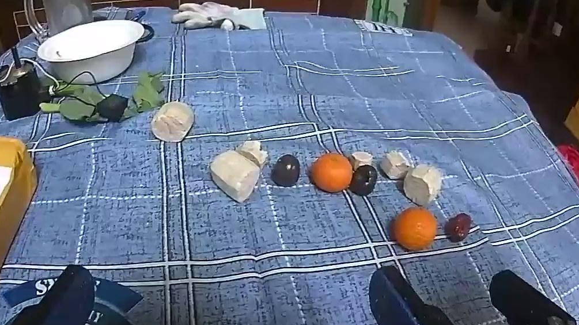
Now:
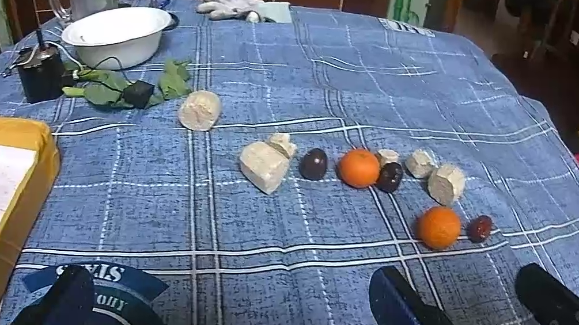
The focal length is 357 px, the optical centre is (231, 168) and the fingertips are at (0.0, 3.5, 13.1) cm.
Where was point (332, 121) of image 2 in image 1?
[305, 126]
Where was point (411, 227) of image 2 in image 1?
[386, 229]
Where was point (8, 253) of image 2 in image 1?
out of view
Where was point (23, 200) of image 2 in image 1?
[1, 217]
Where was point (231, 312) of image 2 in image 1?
[205, 321]
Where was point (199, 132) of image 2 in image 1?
[171, 143]
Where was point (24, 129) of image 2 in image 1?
[1, 147]
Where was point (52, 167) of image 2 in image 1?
[29, 183]
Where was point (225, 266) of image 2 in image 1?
[198, 276]
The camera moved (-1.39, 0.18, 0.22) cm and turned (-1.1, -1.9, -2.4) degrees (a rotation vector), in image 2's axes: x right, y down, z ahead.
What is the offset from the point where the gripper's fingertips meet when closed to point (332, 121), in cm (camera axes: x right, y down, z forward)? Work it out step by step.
In image 1: (305, 126)
Lens distortion: too large to triangulate
Depth ≈ 36.3 cm
Right of the camera ≈ 10.6 cm
Down from the camera ≈ -4.9 cm
Offset = (right, down, depth) - fingertips = (10.6, -4.9, 36.3) - (0.0, 3.5, 13.1) = (10.6, -8.4, 23.2) cm
Between the fingers? no
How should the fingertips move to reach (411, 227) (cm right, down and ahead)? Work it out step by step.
In image 1: (386, 229)
Lens distortion: too large to triangulate
Depth ≈ 26.3 cm
Right of the camera ≈ 14.7 cm
Down from the camera ≈ 4.9 cm
Offset = (right, down, depth) - fingertips = (14.7, 4.9, 26.3) - (0.0, 3.5, 13.1) = (14.7, 1.4, 13.2) cm
Between the fingers? no
